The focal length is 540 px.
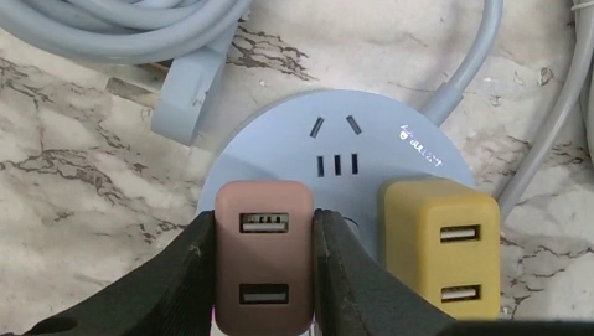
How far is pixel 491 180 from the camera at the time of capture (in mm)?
233

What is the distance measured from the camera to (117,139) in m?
0.21

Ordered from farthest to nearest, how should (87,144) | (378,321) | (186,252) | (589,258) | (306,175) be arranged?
(589,258)
(87,144)
(306,175)
(186,252)
(378,321)

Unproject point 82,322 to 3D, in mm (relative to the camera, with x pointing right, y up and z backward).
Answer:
(-30, -21, -74)

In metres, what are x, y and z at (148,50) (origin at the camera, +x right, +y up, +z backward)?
(-0.047, 0.037, -0.167)

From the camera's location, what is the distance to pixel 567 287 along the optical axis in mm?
243

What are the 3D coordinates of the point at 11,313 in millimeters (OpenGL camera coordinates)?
(-115, -59, -216)

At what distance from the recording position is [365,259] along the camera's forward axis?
0.351 feet

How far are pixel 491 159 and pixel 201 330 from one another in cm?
16.4

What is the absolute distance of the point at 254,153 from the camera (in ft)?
0.61

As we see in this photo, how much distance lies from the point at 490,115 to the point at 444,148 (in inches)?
1.90

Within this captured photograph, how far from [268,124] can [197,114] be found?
0.97 inches

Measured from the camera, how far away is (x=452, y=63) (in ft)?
0.74

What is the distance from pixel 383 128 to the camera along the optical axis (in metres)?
0.19

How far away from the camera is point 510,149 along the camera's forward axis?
0.23m

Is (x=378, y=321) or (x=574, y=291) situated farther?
(x=574, y=291)

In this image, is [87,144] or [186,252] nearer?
[186,252]

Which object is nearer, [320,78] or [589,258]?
[320,78]

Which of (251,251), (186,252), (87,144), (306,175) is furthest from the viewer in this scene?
(87,144)

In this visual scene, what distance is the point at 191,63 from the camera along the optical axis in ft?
0.59

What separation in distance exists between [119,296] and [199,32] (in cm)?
10.9

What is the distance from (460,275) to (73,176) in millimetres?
150

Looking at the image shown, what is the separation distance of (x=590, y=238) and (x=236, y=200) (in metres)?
0.18
